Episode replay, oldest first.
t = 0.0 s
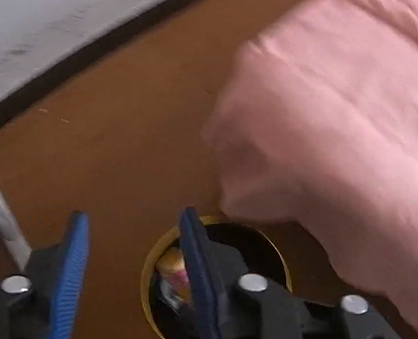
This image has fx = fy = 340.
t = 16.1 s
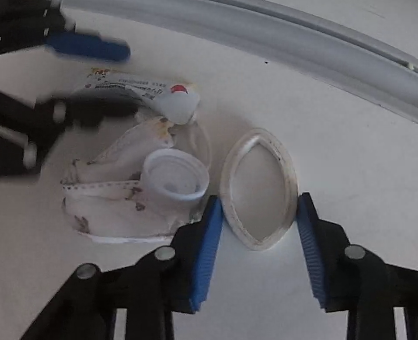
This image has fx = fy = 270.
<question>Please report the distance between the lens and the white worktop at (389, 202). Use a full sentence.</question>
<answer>The white worktop at (389, 202) lies at roughly 0.116 meters from the camera.</answer>
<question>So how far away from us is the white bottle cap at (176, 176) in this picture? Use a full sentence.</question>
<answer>In this image, the depth of the white bottle cap at (176, 176) is roughly 0.124 meters.</answer>
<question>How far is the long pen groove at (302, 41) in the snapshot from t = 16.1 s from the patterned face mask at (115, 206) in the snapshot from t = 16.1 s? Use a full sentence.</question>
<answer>Going straight from the long pen groove at (302, 41) in the snapshot from t = 16.1 s to the patterned face mask at (115, 206) in the snapshot from t = 16.1 s covers 0.151 meters.</answer>
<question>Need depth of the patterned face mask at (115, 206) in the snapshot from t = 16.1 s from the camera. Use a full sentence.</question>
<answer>The scene depth at the patterned face mask at (115, 206) in the snapshot from t = 16.1 s is 0.127 meters.</answer>
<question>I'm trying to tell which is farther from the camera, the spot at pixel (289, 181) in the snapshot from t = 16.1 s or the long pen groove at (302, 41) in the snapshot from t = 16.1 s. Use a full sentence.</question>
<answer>Of the spot at pixel (289, 181) in the snapshot from t = 16.1 s and the long pen groove at (302, 41) in the snapshot from t = 16.1 s, the one with the larger depth is the long pen groove at (302, 41) in the snapshot from t = 16.1 s.</answer>
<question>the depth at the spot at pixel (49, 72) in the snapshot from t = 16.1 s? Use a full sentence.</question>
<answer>The distance between the lens and the spot at pixel (49, 72) in the snapshot from t = 16.1 s is 0.190 meters.</answer>
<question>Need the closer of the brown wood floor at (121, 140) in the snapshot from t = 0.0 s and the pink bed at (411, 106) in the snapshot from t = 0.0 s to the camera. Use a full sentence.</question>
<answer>Between the brown wood floor at (121, 140) in the snapshot from t = 0.0 s and the pink bed at (411, 106) in the snapshot from t = 0.0 s, the lens is nearest to the pink bed.</answer>
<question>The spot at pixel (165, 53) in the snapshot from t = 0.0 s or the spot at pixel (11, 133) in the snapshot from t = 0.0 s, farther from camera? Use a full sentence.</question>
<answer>As for the spot at pixel (165, 53) in the snapshot from t = 0.0 s and the spot at pixel (11, 133) in the snapshot from t = 0.0 s, the farther away is the spot at pixel (165, 53) in the snapshot from t = 0.0 s.</answer>
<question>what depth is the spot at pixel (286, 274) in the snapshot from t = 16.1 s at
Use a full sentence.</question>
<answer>In camera coordinates, the spot at pixel (286, 274) in the snapshot from t = 16.1 s has a depth of 0.118 meters.</answer>
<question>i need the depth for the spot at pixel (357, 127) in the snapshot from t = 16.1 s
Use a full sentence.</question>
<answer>Judging by eye, the spot at pixel (357, 127) in the snapshot from t = 16.1 s is 0.131 meters from the camera.</answer>
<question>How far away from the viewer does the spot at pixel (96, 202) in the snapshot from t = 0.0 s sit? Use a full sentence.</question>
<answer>The distance between the lens and the spot at pixel (96, 202) in the snapshot from t = 0.0 s is 0.841 meters.</answer>
